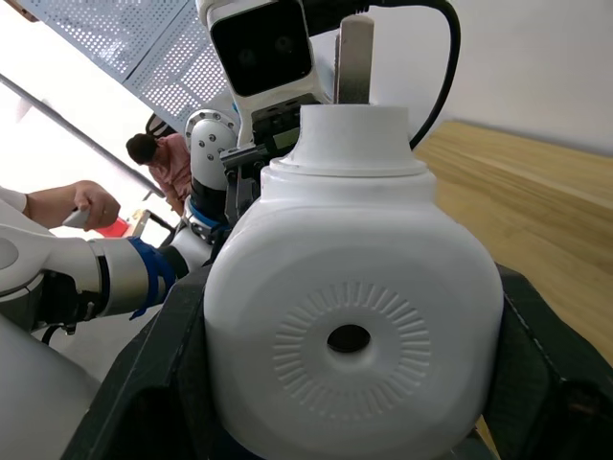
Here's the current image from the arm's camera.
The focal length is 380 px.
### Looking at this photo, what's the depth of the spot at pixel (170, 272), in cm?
Looks like 36.2 cm.

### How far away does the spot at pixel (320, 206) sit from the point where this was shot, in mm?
Roughly 67 mm.

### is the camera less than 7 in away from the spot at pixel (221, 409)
yes

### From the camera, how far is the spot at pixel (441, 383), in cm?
Around 7.2 cm.

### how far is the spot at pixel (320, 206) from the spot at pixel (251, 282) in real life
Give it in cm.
Roughly 1.8 cm in a straight line.

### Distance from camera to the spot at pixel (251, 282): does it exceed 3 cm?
yes

